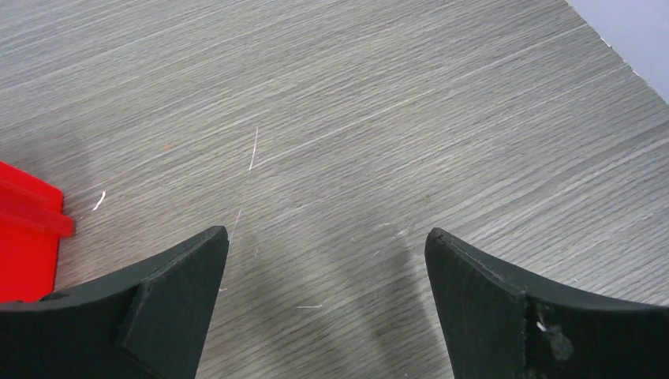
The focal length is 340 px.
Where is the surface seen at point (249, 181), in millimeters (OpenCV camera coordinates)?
(-46, -7, 195)

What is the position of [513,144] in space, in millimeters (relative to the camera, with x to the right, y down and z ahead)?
(107, -29, 198)

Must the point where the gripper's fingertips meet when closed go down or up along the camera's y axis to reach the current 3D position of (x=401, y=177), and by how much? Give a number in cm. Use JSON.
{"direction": "up", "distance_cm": 2.7}

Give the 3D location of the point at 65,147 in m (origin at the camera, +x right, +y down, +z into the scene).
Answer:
(-0.163, -0.029, 0.208)

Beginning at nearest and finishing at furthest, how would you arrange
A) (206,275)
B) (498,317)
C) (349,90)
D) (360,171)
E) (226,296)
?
(498,317) < (206,275) < (226,296) < (360,171) < (349,90)

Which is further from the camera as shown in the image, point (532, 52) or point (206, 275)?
point (532, 52)

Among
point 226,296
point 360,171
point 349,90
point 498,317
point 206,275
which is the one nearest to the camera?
point 498,317

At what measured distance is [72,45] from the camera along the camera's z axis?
9.35 inches

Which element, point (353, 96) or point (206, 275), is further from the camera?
point (353, 96)

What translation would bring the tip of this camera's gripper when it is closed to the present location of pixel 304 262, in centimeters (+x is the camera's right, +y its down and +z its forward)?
(-1.1, 1.8, 2.8)

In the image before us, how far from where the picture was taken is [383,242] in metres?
0.18

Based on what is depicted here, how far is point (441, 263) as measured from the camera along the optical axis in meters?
0.13

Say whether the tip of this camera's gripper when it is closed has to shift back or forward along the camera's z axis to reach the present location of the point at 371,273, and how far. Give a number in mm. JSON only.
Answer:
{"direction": "forward", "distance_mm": 25}

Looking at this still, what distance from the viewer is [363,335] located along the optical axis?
16.4 centimetres

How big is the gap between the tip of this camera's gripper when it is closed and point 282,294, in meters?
0.04

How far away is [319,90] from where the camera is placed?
0.22m

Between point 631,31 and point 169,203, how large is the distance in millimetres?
303

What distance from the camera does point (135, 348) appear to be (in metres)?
0.08

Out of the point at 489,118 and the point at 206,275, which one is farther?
the point at 489,118

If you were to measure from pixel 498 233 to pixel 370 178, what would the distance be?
2.93 inches

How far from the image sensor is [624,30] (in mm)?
218

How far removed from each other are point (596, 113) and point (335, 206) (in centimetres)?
16.8

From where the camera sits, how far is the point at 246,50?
231mm

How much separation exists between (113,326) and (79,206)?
0.512 ft

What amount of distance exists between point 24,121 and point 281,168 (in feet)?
0.56

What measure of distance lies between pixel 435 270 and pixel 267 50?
7.04 inches

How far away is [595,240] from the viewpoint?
17.7 cm
